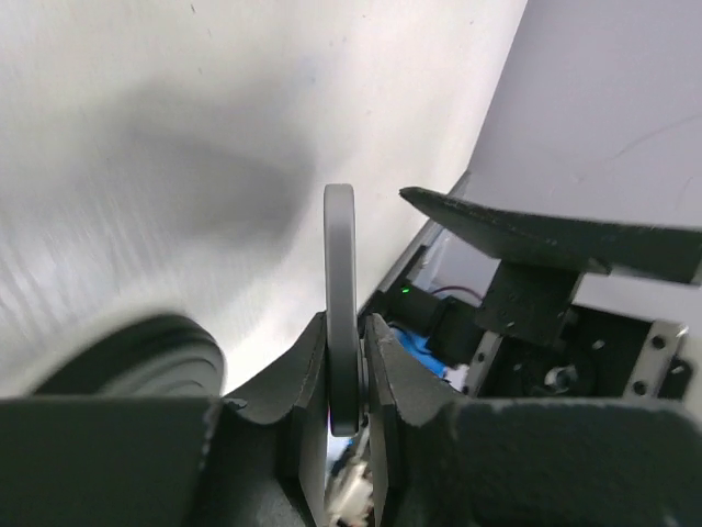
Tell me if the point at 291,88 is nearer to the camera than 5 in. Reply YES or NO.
NO
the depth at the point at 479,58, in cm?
about 45.7 cm
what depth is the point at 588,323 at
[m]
about 0.217 m
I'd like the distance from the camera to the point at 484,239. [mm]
about 218 mm
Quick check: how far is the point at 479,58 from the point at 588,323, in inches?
about 13.7 in
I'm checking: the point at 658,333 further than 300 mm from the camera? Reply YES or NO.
NO
